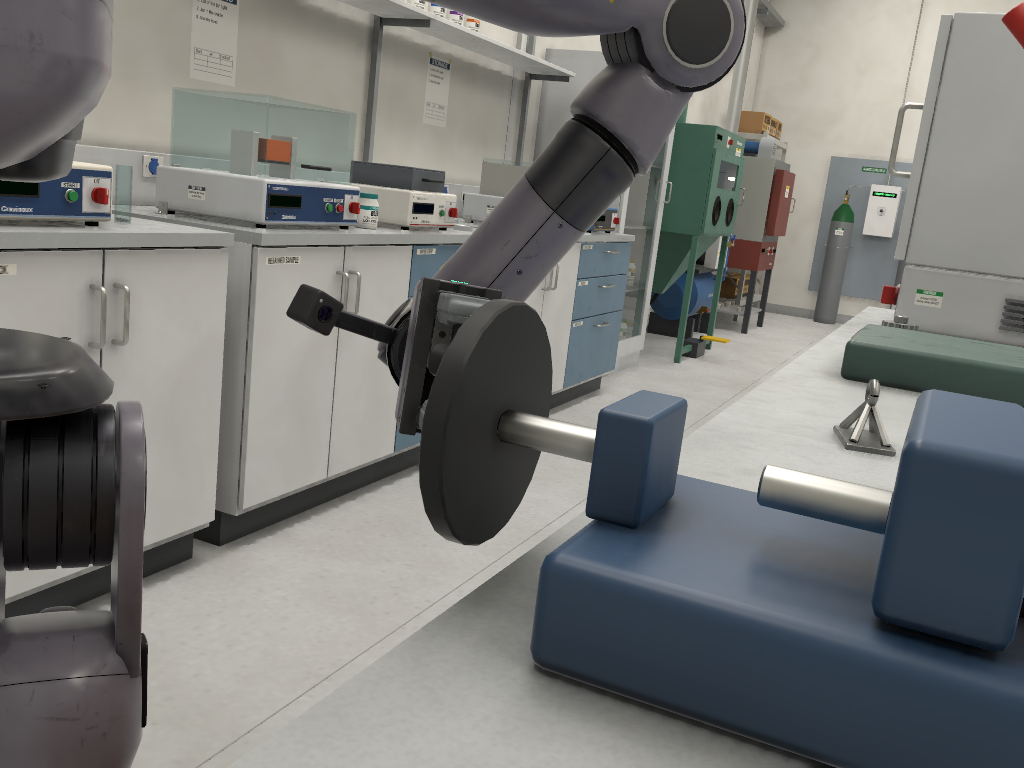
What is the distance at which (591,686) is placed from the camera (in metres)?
0.38

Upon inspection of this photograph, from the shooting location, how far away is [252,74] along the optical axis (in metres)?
3.27

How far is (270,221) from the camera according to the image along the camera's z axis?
2.52 m

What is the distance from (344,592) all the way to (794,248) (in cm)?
876.0

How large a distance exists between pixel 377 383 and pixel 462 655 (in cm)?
265.7

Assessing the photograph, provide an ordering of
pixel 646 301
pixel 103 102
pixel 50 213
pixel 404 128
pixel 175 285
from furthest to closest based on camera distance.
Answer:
pixel 646 301 > pixel 404 128 > pixel 103 102 > pixel 175 285 > pixel 50 213

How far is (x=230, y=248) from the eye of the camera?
2.42 metres

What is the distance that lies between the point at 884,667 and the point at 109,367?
1968mm

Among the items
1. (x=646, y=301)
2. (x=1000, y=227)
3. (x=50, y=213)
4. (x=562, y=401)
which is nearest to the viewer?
(x=1000, y=227)

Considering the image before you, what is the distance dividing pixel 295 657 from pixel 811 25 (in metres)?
9.56

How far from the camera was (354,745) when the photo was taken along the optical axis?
319mm

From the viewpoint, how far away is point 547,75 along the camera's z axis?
5102mm

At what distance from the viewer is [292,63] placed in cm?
344.7

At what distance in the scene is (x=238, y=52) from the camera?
10.477 ft

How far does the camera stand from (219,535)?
256.7cm

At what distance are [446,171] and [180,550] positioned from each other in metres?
2.65

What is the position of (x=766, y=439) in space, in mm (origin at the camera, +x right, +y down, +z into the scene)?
(219, 48, 821)

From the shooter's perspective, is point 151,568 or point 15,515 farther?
point 151,568

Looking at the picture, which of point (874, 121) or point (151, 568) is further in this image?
point (874, 121)

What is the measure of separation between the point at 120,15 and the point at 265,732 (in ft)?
6.80

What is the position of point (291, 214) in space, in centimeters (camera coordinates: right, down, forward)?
(-59.9, -46.1, 259.7)

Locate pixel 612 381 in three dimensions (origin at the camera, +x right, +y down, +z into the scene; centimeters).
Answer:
(57.9, -1.4, 550.4)

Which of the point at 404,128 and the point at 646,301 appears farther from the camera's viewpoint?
the point at 646,301
